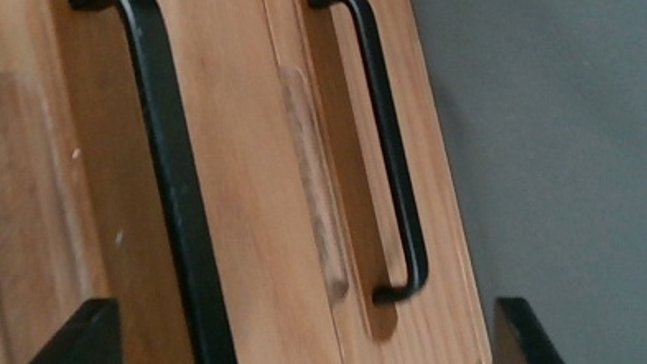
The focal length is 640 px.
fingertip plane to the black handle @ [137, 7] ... 6 cm
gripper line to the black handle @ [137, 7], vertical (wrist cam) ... 7 cm up
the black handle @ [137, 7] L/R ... left
